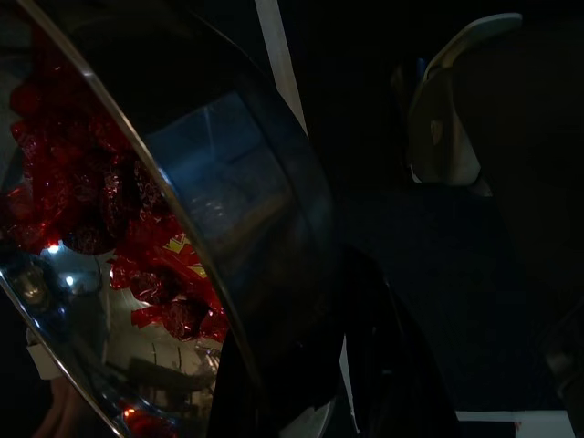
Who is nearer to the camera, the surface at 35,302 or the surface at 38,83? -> surface at 38,83
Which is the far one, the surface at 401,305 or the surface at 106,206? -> surface at 106,206
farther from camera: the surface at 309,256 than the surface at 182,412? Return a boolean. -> false
